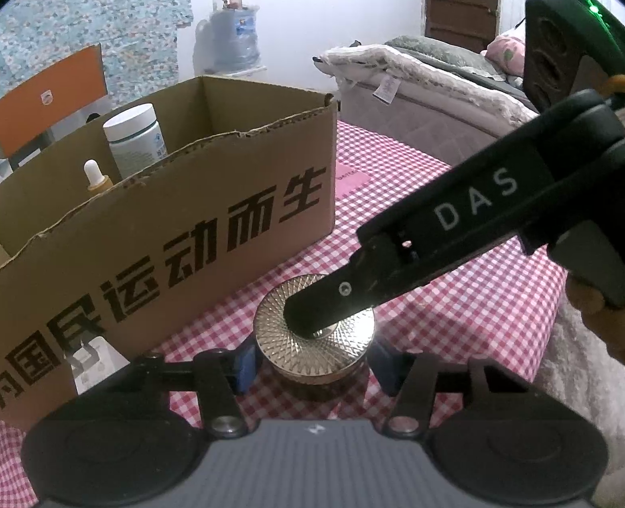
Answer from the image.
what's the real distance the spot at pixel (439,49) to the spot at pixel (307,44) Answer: Looks like 157.0 cm.
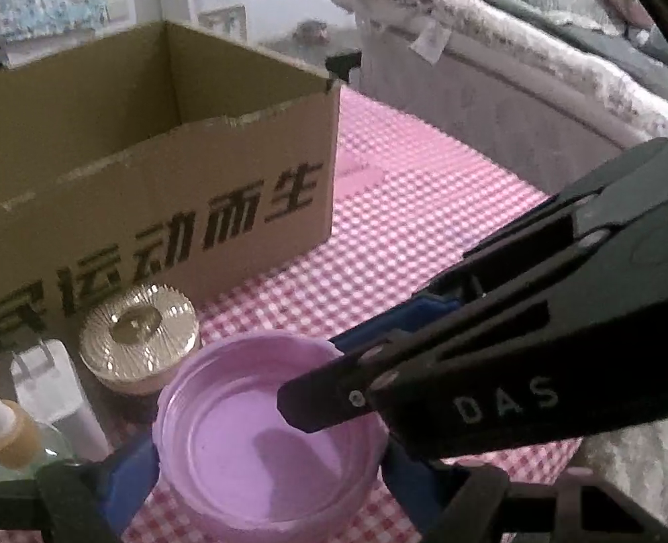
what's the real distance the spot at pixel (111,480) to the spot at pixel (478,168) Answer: Looks like 39.6 cm.
